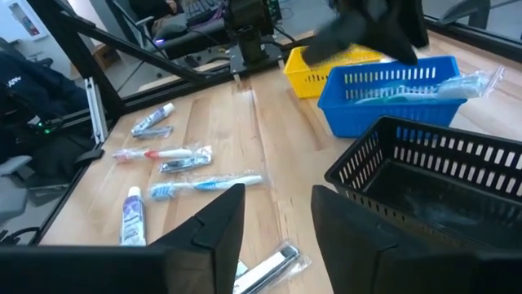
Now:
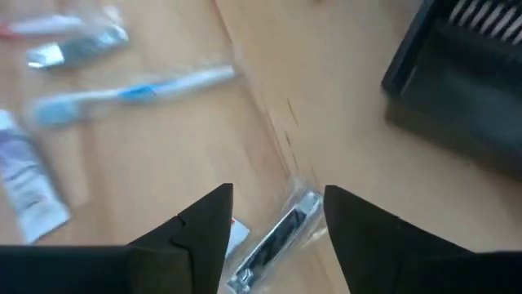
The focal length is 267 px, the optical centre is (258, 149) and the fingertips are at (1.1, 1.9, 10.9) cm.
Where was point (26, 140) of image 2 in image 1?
[142, 203]
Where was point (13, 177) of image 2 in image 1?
[128, 220]
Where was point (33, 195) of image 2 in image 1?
[133, 231]
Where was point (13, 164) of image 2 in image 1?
[131, 213]
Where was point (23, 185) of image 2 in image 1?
[131, 225]
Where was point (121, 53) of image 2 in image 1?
[205, 167]
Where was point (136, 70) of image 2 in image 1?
[211, 175]
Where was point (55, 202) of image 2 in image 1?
[142, 238]
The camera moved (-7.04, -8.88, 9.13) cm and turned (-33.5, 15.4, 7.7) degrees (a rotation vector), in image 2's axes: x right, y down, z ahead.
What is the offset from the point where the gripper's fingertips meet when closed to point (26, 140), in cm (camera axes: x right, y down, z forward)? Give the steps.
Same point in image 1: (142, 203)
Lens distortion: small
Corrected for the turn = (142, 203) rotated by (33.5, -15.4, -7.7) degrees = (33, 61)
Disparity in y = 61 - 140 = -79 px
Pixels from centre = 61 - 149 = -88 px
Depth = (focal length * move down - pixels from centre * move ahead) / disparity = (267 * (-8.88) - (-88) * 9.13) / (-79) = (-2370.96 - (-803.44)) / (-79) = -1567.52 / (-79) = 19.8 cm
Right of the camera: about -17.4 cm
Down from the camera: about -0.7 cm
From the fingertips = (right, down, depth) - fingertips = (-17.4, -0.7, 19.8) - (1.1, 1.9, 10.9) = (-18.5, -2.6, 8.9) cm
Between the fingers? no
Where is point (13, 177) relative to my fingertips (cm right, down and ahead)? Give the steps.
Same point in image 1: (128, 220)
Lens distortion: small
Corrected for the turn = (128, 220) rotated by (33.5, -15.4, -7.7) degrees = (24, 83)
Disparity in y = 83 - 177 = -94 px
Pixels from centre = 83 - 149 = -66 px
Depth = (focal length * move down - pixels from centre * move ahead) / disparity = (267 * (-8.88) - (-66) * 9.13) / (-94) = (-2370.96 - (-602.58)) / (-94) = -1768.38 / (-94) = 18.8 cm
Right of the camera: about -17.5 cm
Down from the camera: about 2.0 cm
From the fingertips = (right, down, depth) - fingertips = (-17.5, 2.0, 18.8) - (1.1, 1.9, 10.9) = (-18.6, 0.1, 7.9) cm
Between the fingers? no
